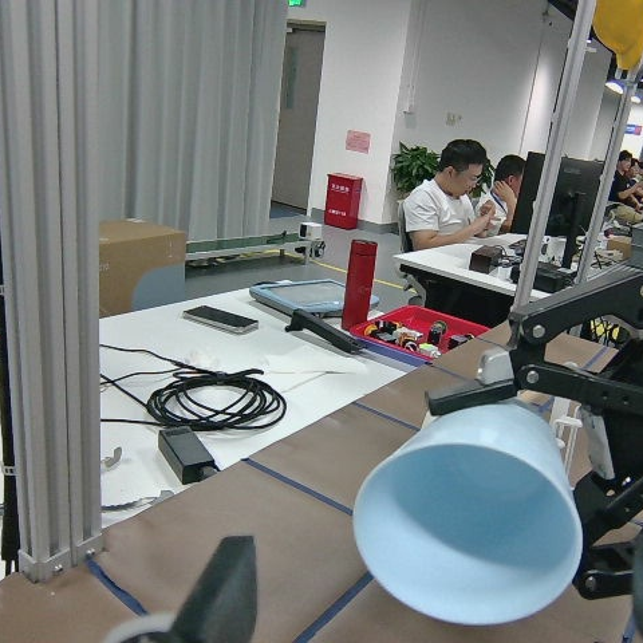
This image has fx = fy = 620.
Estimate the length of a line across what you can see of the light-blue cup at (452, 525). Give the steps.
True size ≈ 8.6 cm
Endpoints: (360, 552), (570, 491)
Size in pixels = √((570 − 360)² + (552 − 491)²) = 219 px
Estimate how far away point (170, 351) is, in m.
1.23
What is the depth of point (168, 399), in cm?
102.8
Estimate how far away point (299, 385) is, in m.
1.18
